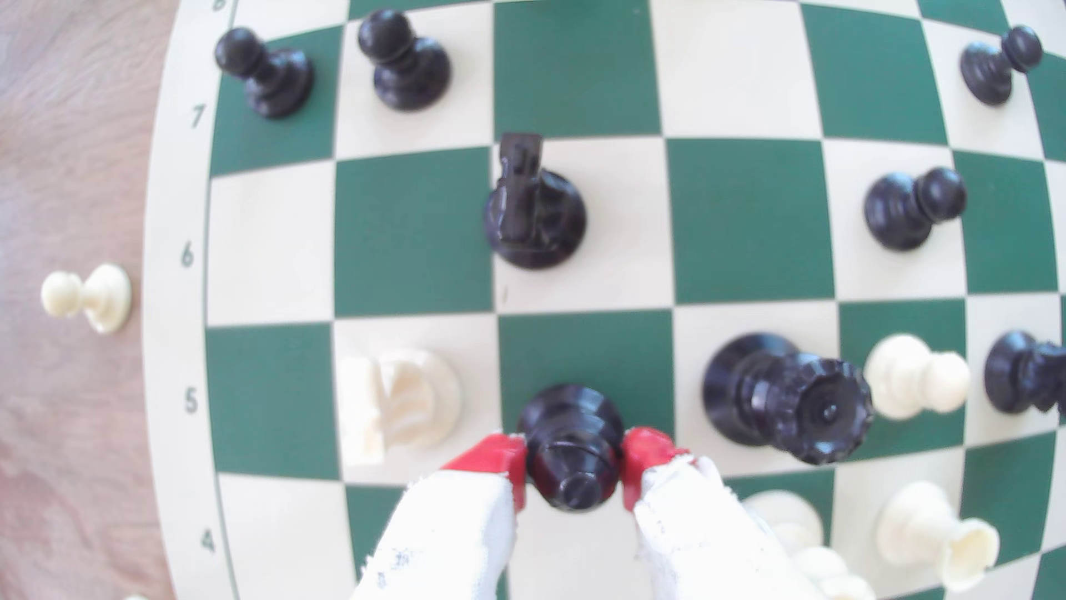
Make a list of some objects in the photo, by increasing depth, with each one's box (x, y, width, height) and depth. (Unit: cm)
- black chess pawn: [517, 384, 107, 128], 11.0 cm
- black chess pawn: [703, 333, 170, 132], 11.3 cm
- black chess pawn: [484, 133, 103, 136], 11.3 cm
- black chess pawn: [984, 330, 82, 84], 12.3 cm
- white chess pawn: [876, 481, 124, 111], 12.3 cm
- white chess pawn: [338, 349, 123, 117], 12.7 cm
- white chess pawn: [863, 334, 108, 86], 12.8 cm
- black chess pawn: [864, 167, 103, 84], 13.0 cm
- black chess pawn: [960, 26, 83, 80], 13.1 cm
- white chess pawn: [742, 490, 134, 110], 13.2 cm
- black chess pawn: [358, 9, 93, 102], 13.8 cm
- black chess pawn: [215, 27, 99, 91], 14.2 cm
- green white chessboard: [143, 0, 923, 600], 14.2 cm
- white chess pawn: [41, 263, 91, 71], 14.4 cm

